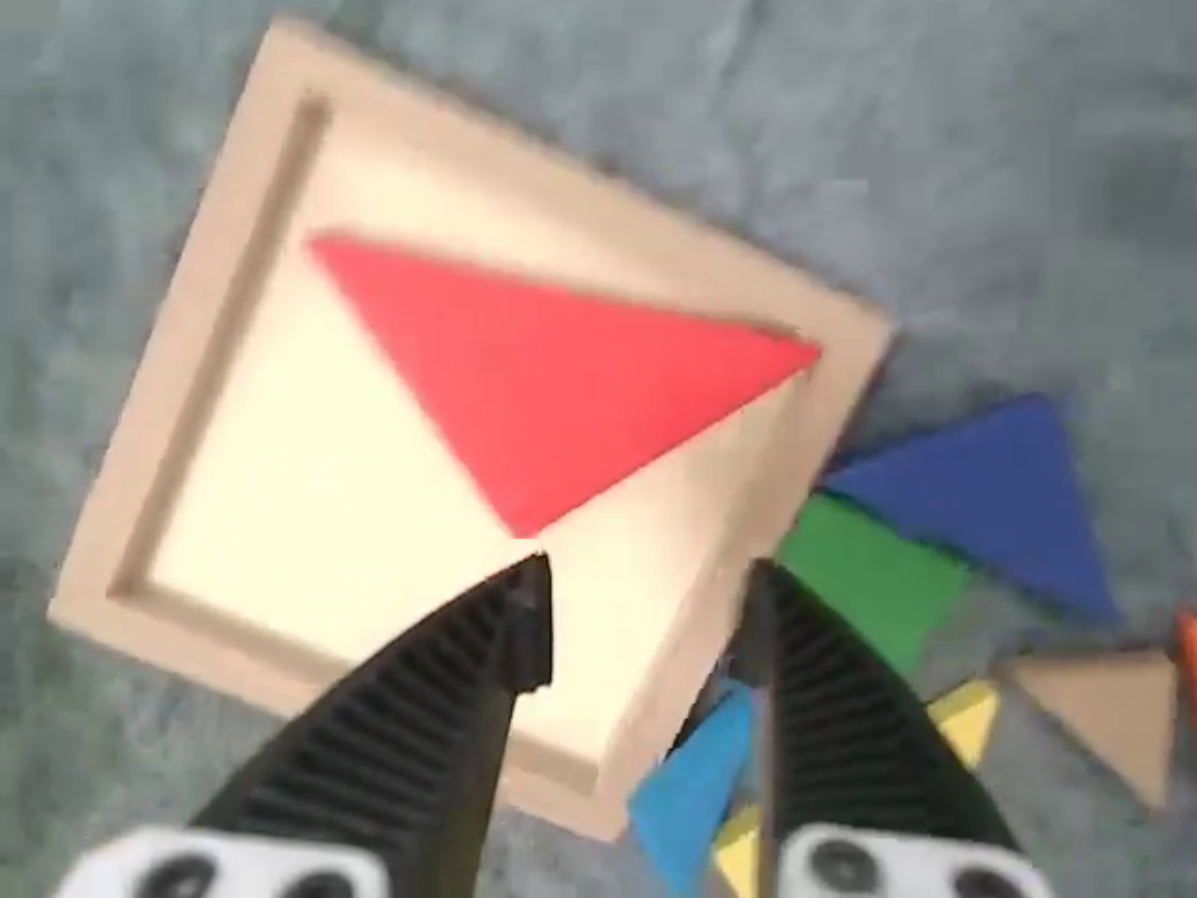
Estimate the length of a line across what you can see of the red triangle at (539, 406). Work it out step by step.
Actual size ≈ 4.7 cm
Edge pixels: (512, 531), (566, 288)
Size in the image = √((566 - 512)² + (531 - 288)²) = 249 px
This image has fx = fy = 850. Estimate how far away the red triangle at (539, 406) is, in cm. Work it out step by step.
Distance = focal length · actual size / size in the image = 850 · 4.7 / 249 = 16.0 cm
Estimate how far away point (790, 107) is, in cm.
15.8
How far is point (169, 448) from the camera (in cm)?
16.3
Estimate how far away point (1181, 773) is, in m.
0.184
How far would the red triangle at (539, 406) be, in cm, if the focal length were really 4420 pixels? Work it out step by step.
Distance = focal length · actual size / size in the image = 4420 · 4.7 / 249 = 83.4 cm
